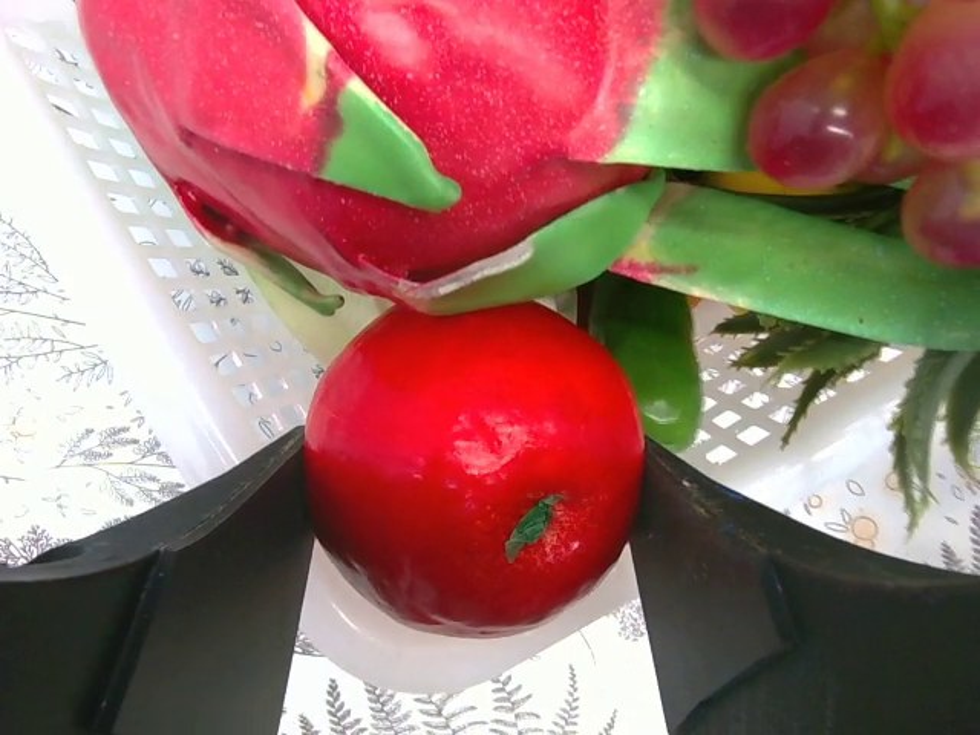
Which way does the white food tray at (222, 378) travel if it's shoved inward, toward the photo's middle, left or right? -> Right.
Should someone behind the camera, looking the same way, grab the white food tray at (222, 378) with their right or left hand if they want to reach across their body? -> Right.
